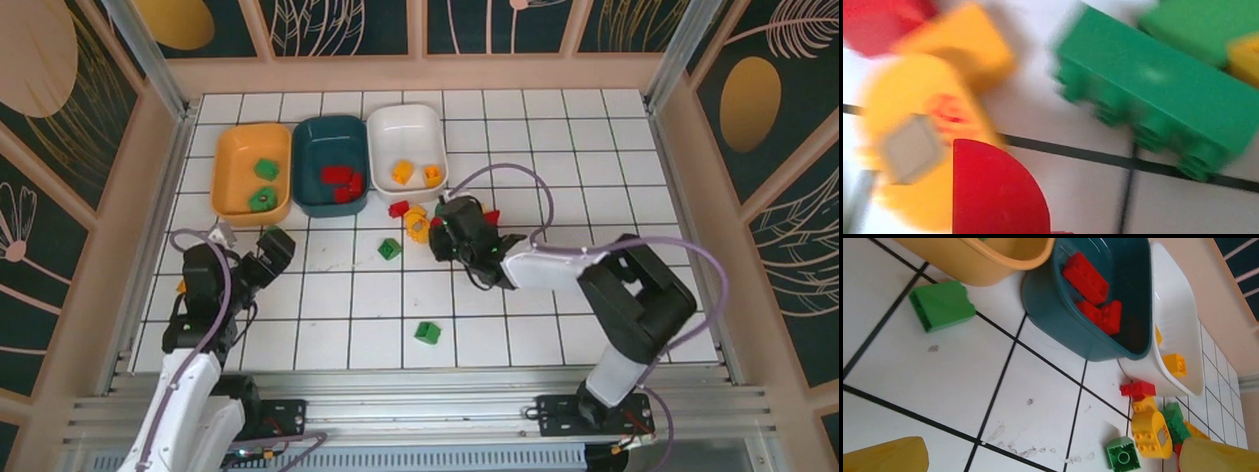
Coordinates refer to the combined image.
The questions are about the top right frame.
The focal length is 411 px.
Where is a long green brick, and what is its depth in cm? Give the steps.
Location: (1160, 102)
Edge pixels: (1055, 48), (1247, 145)
Size in the image = sqrt((1247 - 1055)^2 + (145 - 48)^2) = 215 px
Actual size ≈ 6.1 cm
Distance from the camera = focal length * actual size / size in the image = 411 * 6.1 / 215 = 11.7 cm
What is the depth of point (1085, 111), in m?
0.154
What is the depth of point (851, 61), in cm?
18.6
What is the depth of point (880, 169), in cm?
13.1
